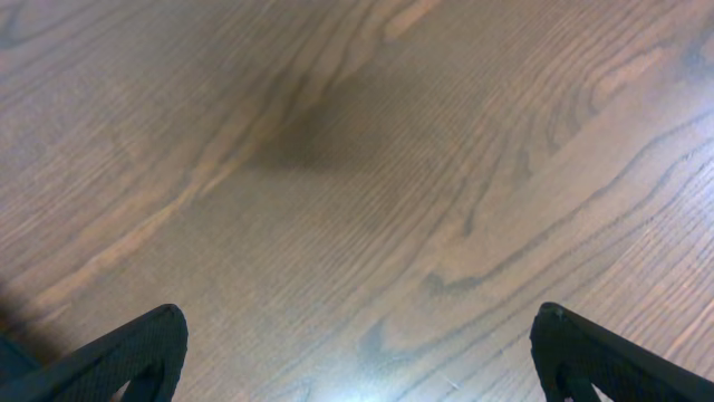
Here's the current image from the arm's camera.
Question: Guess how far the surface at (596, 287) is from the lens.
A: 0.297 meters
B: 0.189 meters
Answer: A

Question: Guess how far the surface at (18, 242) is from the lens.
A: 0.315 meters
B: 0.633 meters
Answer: A

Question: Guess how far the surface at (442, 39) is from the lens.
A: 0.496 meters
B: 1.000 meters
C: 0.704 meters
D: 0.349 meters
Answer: D

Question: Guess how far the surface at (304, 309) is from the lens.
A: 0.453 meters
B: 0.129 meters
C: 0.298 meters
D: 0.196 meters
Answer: C

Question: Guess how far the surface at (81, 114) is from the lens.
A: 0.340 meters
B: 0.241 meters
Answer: A

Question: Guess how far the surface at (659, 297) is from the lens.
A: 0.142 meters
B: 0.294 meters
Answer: B

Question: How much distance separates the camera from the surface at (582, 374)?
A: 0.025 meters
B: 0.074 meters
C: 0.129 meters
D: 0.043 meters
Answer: B

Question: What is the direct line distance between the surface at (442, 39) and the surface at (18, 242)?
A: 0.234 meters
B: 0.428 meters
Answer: B

